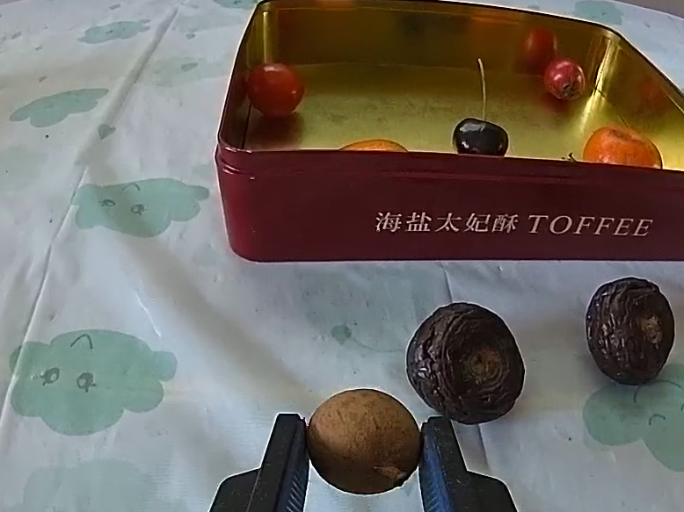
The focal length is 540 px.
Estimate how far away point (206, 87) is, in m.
0.308
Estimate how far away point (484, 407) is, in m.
0.158
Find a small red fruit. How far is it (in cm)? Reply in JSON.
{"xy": [565, 78], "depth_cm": 30.7}
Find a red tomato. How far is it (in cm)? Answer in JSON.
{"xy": [272, 86], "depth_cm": 26.4}
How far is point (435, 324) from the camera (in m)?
0.162
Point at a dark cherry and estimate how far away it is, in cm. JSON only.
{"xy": [477, 138], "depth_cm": 24.8}
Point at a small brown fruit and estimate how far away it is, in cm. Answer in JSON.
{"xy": [365, 439], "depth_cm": 11.0}
